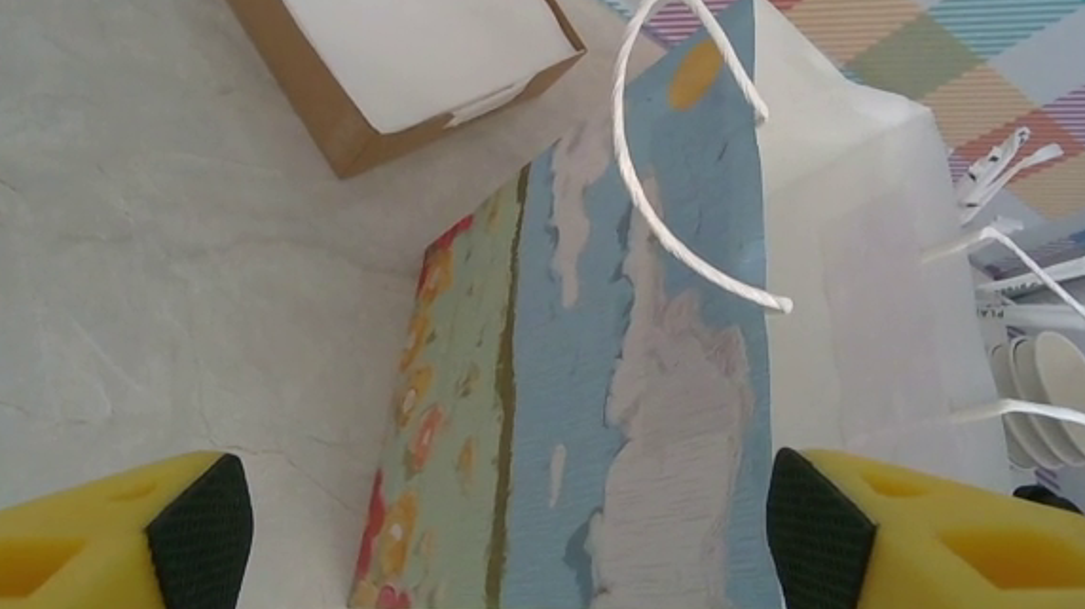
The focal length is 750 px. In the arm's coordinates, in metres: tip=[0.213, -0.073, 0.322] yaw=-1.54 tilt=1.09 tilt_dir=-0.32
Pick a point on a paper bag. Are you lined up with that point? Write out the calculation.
Paper bag: pixel (664, 378)
Where the gripper would land if lowered vertically: (114, 597)
Gap right in the picture ≈ 0.109 m
Gap up in the picture ≈ 0.053 m
Picture right, in the arm's axes = (cos(yaw), sin(yaw)) = (cos(-1.54), sin(-1.54)) = (0.031, -1.000)
Picture up, in the arm's axes = (-sin(yaw), cos(yaw)) = (1.000, 0.031)
Move = gap right * picture right + gap up * picture up = 0.109 * (0.031, -1.000) + 0.053 * (1.000, 0.031) = (0.056, -0.107) m
Goal = tip + move = (0.213, -0.073) + (0.056, -0.107) = (0.269, -0.180) m
Distance to move = sqrt(0.056^2 + (-0.107)^2) = 0.121 m
Lined up (within 0.02 m)? 0.121 >= 0.02, so no
